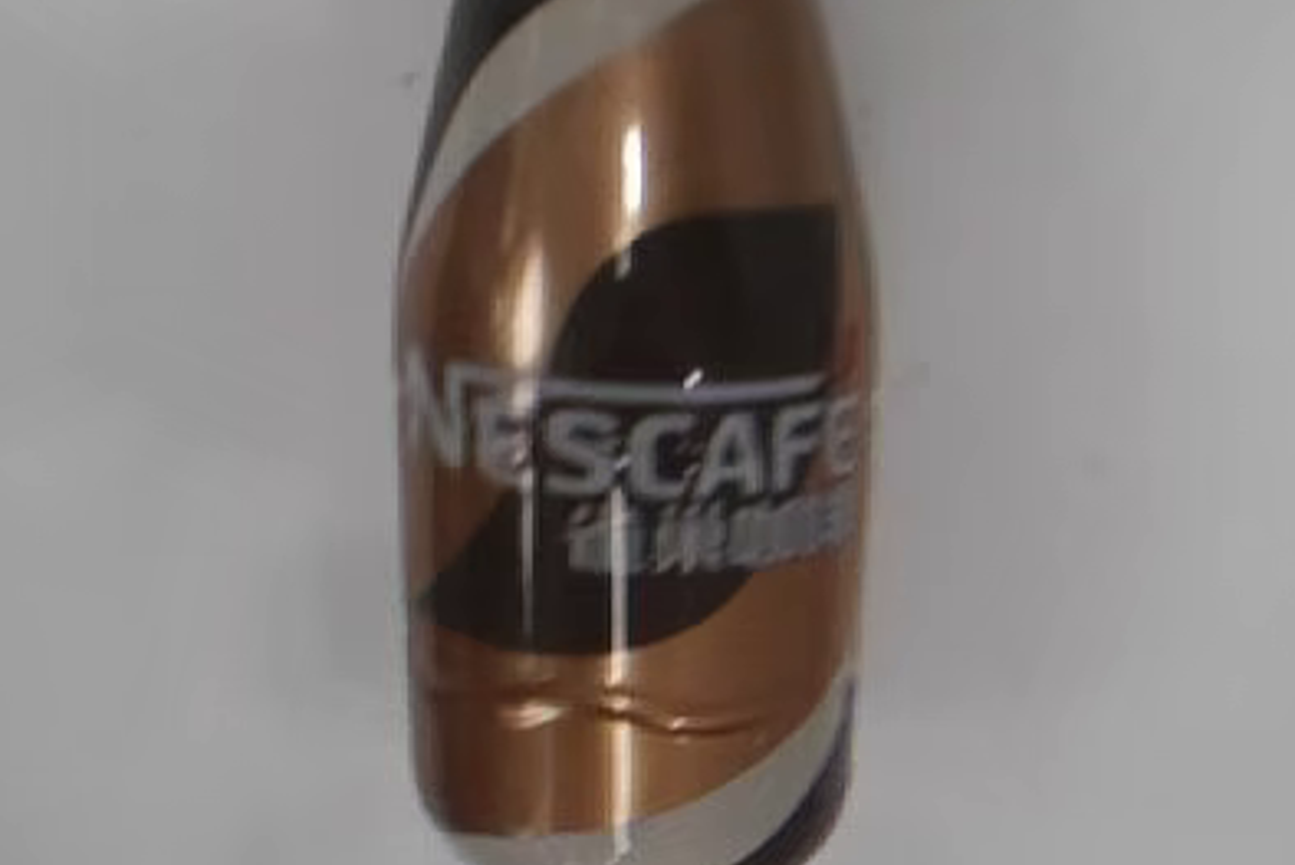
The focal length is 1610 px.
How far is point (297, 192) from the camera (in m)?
0.217
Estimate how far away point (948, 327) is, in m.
0.223
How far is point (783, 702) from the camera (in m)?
0.186
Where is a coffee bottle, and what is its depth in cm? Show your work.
Position in the image: (632, 416)
Opposite edges: (399, 399), (866, 399)
Size in pixels = 866 - 399 = 467 px
Real size: about 5.3 cm
Distance from the camera = focal length * real size / size in pixels = 1610 * 5.3 / 467 = 18.3 cm
